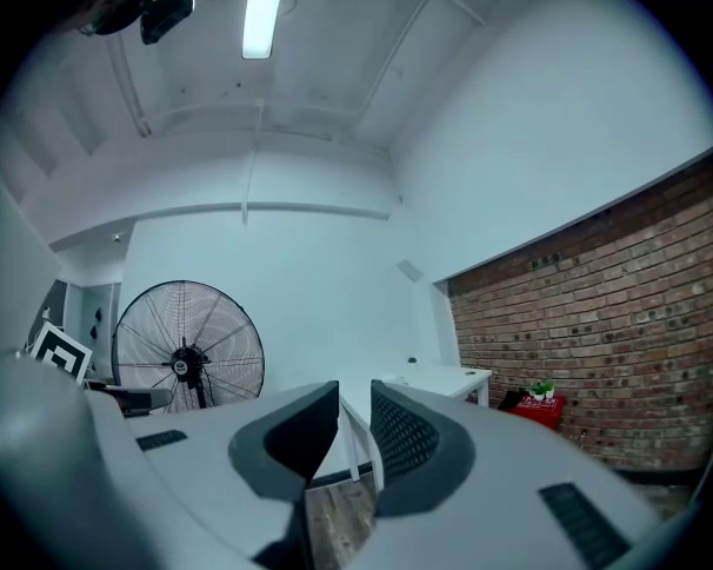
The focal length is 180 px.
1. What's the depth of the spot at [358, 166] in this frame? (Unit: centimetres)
162 cm
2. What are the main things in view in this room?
Fan, white table, brick wall, ceiling light, potted plants, red stand, black-and-white marker, gripper
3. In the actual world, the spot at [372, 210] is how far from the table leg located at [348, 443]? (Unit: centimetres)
180 cm
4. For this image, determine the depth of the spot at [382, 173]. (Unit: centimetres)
171 cm
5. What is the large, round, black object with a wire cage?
It is a large fan.
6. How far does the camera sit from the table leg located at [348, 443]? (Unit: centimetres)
92 cm
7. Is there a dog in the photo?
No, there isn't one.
